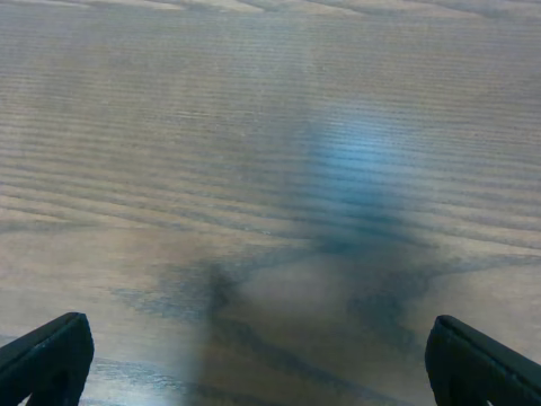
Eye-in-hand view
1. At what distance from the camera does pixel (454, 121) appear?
approximately 0.230 m
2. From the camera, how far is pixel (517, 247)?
approximately 0.195 m
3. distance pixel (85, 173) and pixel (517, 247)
approximately 0.245 m
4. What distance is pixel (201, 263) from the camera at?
approximately 0.191 m
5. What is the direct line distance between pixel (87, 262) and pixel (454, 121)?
approximately 0.230 m
